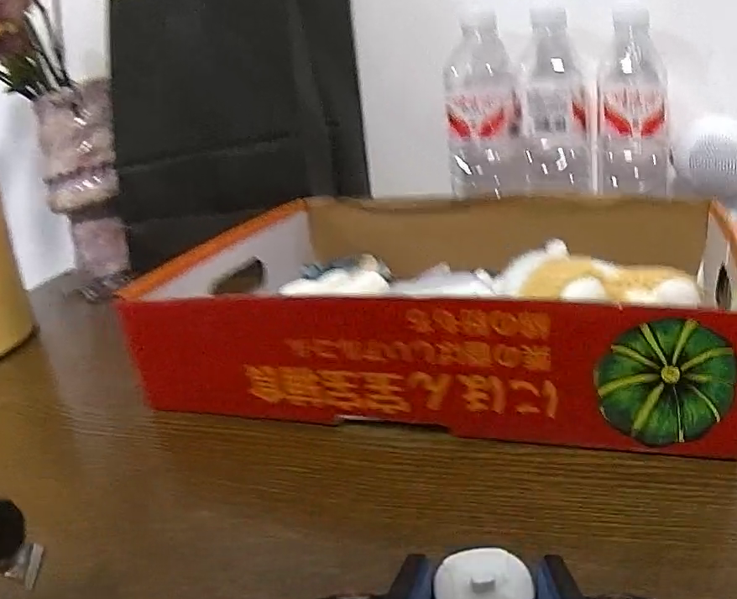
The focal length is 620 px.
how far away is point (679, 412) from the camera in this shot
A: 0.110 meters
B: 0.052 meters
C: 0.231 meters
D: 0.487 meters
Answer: C
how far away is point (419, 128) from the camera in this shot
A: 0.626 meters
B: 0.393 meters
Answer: A
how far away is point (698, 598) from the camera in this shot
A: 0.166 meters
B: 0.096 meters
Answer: A
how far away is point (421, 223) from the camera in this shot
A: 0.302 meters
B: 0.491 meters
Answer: B
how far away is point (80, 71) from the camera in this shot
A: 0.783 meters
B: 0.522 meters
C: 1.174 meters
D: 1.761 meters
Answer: A
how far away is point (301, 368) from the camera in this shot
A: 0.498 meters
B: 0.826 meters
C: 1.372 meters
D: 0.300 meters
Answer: D
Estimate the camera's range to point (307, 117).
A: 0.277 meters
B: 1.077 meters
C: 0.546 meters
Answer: C
